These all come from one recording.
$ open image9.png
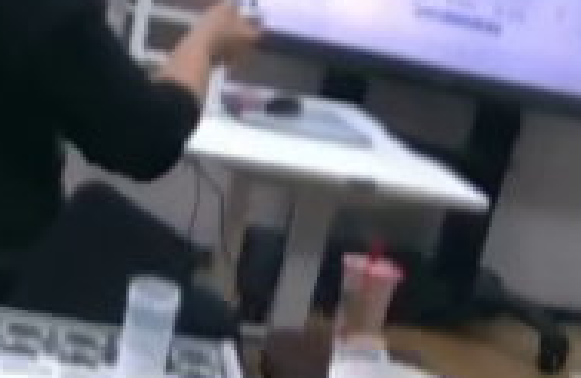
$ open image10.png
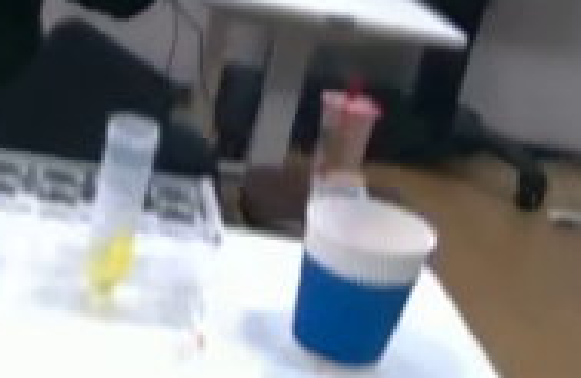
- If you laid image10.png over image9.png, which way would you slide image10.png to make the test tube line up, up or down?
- Down
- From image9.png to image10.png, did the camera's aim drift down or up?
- Down
